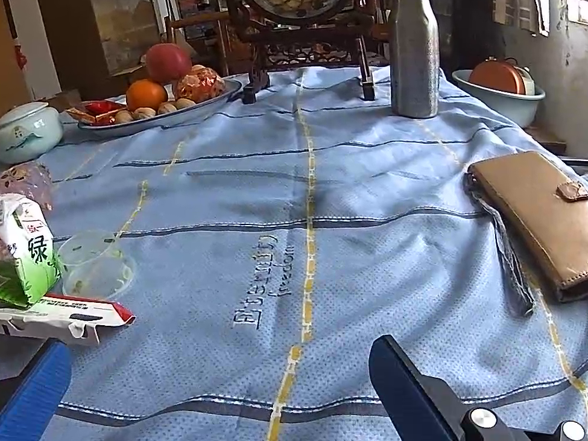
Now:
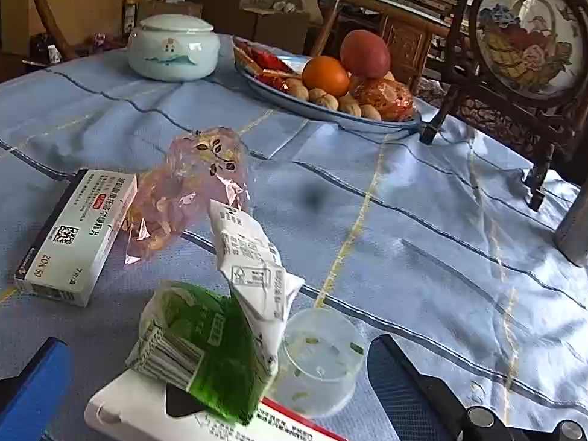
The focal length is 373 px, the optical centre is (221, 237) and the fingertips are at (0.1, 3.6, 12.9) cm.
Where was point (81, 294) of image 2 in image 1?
out of view
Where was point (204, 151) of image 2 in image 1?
[5, 178]
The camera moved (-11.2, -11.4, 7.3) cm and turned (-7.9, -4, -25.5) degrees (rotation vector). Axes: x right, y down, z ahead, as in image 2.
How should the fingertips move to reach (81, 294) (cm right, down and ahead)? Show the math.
In image 1: out of view, so can't triangulate
Estimated depth ≈ 18.8 cm
Right of the camera ≈ -7.5 cm
Down from the camera ≈ 3.1 cm
From the fingertips = (right, down, depth) − fingertips = (-7.5, 3.1, 18.8) − (0.1, 3.6, 12.9) = (-7.6, -0.5, 5.9) cm
If I closed now, would that point be between the fingertips? no
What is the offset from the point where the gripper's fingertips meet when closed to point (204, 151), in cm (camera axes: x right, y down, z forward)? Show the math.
In image 1: (5, 178)
Lens distortion: too large to triangulate
Estimated depth ≈ 21.0 cm
Right of the camera = (x − centre x) × depth / focal length = (204 − 221) × 21.0 / 373 = -1.0 cm
Down from the camera = (y − centre y) × depth / focal length = (151 − 237) × 21.0 / 373 = -4.8 cm
From the fingertips = (right, down, depth) − fingertips = (-1.0, -4.8, 21.0) − (0.1, 3.6, 12.9) = (-1.1, -8.4, 8.1) cm
If I closed now, would that point be between the fingertips? no
